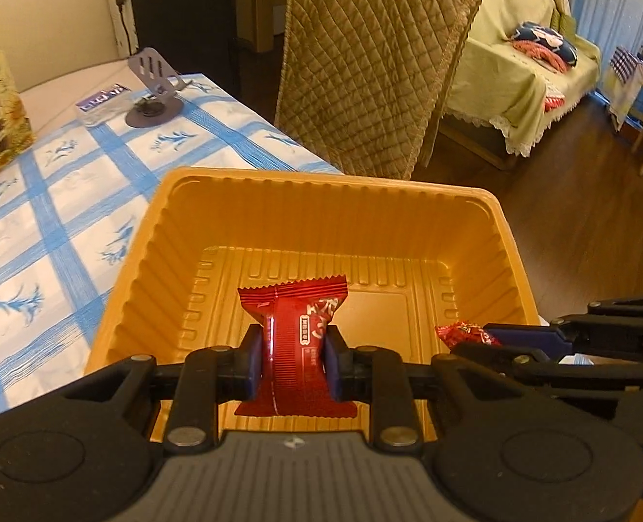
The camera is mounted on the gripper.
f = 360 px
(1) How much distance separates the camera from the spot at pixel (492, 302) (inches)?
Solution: 9.7 inches
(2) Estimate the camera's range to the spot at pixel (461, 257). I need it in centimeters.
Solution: 29.7 centimeters
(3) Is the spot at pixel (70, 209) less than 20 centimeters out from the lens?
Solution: nope
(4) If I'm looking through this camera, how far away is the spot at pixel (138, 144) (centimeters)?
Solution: 39.5 centimeters
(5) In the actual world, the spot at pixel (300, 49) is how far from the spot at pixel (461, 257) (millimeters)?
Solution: 686 millimeters
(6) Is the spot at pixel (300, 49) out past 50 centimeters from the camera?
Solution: yep
